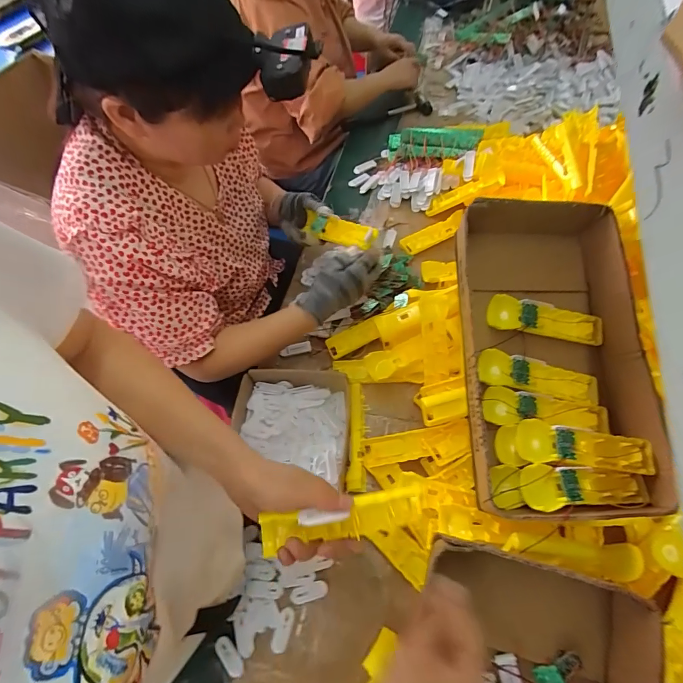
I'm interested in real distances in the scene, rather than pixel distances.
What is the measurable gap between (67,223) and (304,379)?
0.377 meters

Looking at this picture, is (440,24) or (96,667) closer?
(96,667)

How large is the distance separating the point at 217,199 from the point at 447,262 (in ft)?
1.432

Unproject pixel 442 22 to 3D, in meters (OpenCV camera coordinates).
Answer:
(0.324, -1.018, 1.208)

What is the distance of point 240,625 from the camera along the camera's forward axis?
504 mm

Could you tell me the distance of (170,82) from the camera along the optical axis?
375 millimetres

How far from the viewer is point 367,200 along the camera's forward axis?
0.882 meters

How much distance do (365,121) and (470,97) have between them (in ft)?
0.944

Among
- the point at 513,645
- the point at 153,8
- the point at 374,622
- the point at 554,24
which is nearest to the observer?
the point at 153,8

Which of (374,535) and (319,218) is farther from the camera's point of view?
(319,218)

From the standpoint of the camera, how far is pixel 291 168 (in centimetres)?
116.3

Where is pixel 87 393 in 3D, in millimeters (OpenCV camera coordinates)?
(-151, 31, 224)

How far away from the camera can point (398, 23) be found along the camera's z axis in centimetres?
135.2

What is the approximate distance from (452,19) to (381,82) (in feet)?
1.462

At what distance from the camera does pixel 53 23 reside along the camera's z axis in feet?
1.123

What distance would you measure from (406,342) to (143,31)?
50.2 centimetres

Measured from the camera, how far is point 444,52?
3.790 feet

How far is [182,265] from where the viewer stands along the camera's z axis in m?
0.529

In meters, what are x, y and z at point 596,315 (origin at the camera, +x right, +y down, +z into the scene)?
(0.373, -0.039, 0.555)

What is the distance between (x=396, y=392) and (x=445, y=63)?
102.3 cm

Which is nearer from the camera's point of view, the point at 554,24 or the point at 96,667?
the point at 96,667

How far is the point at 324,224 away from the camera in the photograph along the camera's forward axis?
0.649 m

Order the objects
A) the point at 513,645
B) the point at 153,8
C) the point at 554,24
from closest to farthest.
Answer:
the point at 153,8, the point at 513,645, the point at 554,24
